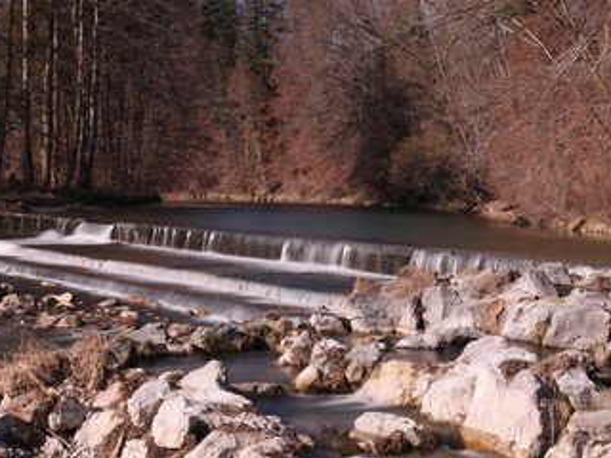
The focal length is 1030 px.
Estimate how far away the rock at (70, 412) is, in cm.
779.3
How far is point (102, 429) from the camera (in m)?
7.61
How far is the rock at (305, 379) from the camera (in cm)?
938.3
